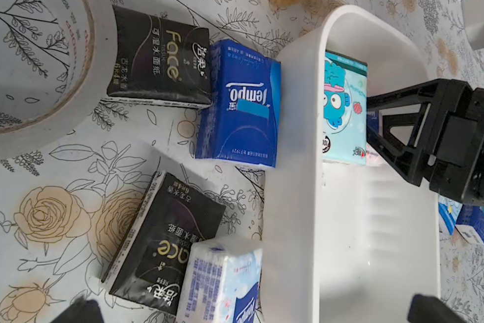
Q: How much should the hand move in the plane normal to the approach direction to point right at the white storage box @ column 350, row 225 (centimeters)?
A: Right by 10 cm, down by 14 cm.
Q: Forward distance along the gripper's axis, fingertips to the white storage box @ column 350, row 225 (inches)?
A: ~7 in.
